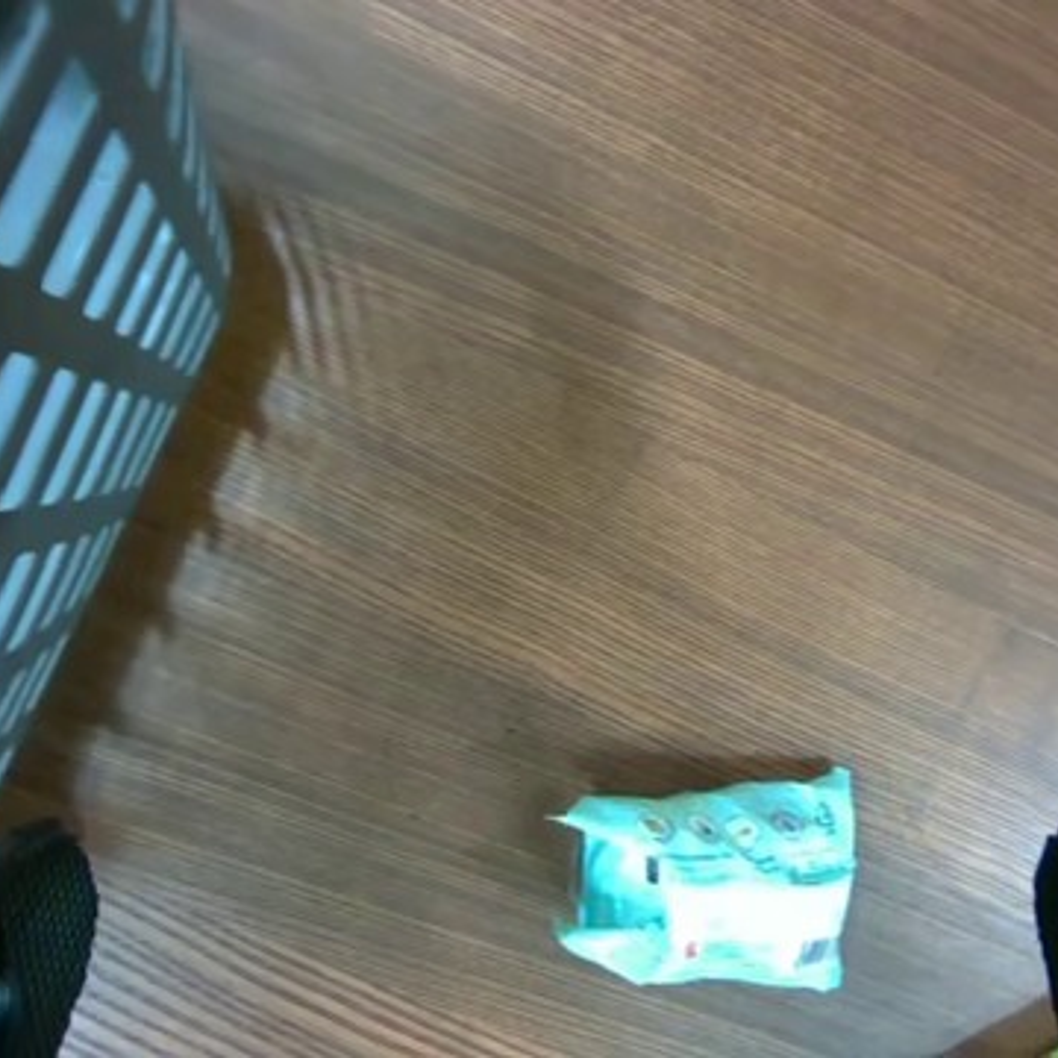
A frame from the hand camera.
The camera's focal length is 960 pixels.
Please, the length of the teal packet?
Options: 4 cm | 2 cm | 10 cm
10 cm
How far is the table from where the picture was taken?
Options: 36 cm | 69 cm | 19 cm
36 cm
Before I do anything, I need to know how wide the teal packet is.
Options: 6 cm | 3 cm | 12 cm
6 cm
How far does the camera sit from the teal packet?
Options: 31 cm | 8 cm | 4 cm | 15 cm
31 cm
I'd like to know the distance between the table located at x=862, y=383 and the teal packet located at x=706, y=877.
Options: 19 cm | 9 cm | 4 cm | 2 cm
19 cm
